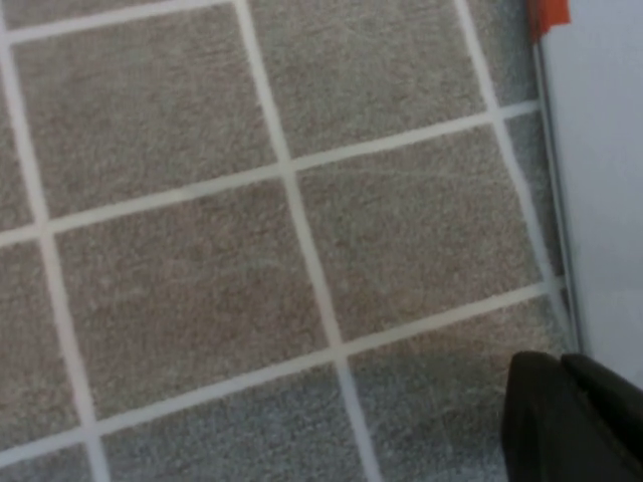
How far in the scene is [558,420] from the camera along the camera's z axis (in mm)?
87

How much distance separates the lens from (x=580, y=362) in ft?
0.359

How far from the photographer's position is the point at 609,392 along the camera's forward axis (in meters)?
0.095

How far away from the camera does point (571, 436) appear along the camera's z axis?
0.082 m

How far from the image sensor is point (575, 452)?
0.078 meters

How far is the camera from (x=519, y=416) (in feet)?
0.341

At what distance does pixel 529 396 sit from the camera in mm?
97

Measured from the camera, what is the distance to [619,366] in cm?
14.8

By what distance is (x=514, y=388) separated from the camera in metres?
0.109

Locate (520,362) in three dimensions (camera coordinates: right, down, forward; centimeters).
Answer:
(3.6, 2.0, 10.7)
